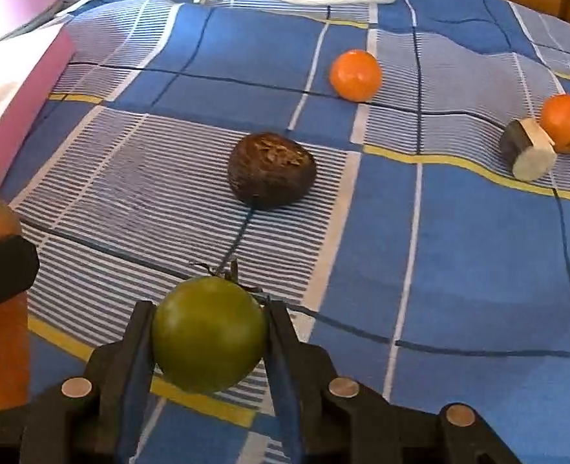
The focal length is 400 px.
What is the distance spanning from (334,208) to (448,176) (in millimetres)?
70

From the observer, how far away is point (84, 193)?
0.642 feet

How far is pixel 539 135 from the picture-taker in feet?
0.616

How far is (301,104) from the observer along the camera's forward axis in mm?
244

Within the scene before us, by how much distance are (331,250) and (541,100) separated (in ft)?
0.720

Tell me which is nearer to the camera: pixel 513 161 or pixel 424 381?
pixel 424 381

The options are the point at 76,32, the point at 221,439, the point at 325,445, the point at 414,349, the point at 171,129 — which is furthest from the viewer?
the point at 76,32

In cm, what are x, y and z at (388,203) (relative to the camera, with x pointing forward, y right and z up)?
(19.4, 5.2, 1.3)

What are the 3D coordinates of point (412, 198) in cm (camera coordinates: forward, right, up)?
(19.5, 6.6, 1.6)

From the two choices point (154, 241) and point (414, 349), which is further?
point (154, 241)

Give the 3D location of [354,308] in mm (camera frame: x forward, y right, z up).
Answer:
(159, 29, -31)

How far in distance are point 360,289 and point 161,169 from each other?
124mm

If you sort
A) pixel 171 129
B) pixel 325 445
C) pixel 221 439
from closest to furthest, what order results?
pixel 325 445, pixel 221 439, pixel 171 129

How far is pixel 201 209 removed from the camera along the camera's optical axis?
7.50 inches

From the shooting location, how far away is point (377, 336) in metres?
0.151

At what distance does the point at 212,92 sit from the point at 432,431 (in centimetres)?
23.8

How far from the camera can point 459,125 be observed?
0.754 feet

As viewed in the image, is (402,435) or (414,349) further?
(414,349)

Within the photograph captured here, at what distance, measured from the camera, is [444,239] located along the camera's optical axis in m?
0.180

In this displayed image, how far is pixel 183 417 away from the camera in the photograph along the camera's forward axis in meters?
0.128

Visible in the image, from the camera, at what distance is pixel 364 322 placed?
6.11 inches

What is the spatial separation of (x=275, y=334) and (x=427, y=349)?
0.076m

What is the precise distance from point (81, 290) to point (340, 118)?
17.6cm
